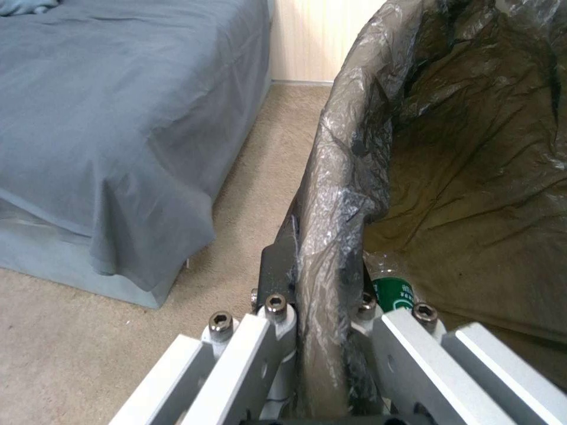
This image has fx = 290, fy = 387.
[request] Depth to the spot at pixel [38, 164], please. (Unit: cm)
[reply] I'd estimate 32.9 cm.
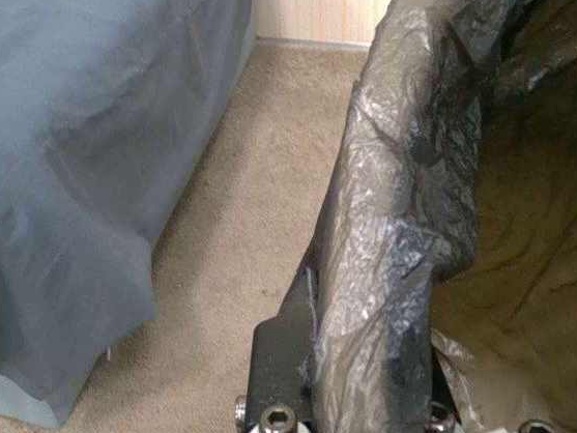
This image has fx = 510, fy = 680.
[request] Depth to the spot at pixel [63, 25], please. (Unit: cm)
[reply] I'd estimate 48.0 cm.
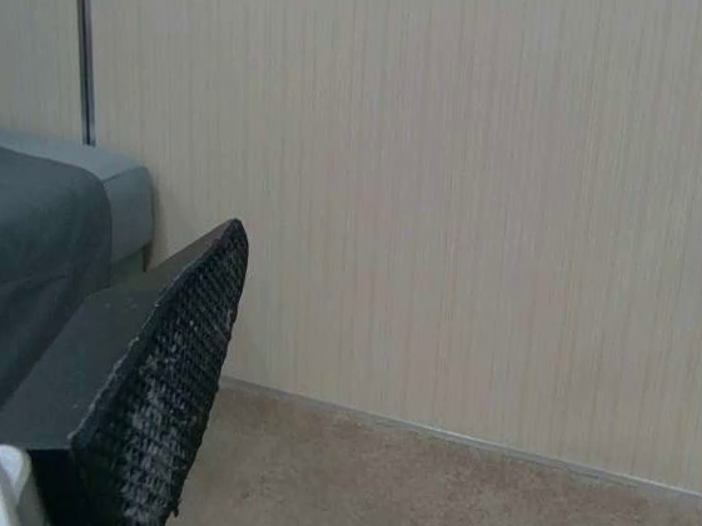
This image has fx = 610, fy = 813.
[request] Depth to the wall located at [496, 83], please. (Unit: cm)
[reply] I'd estimate 83.4 cm.
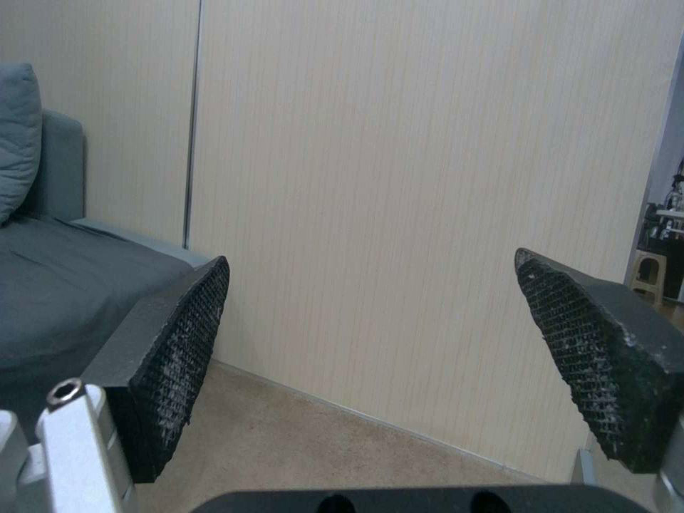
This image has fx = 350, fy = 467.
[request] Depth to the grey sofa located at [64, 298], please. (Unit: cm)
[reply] I'd estimate 71.5 cm.
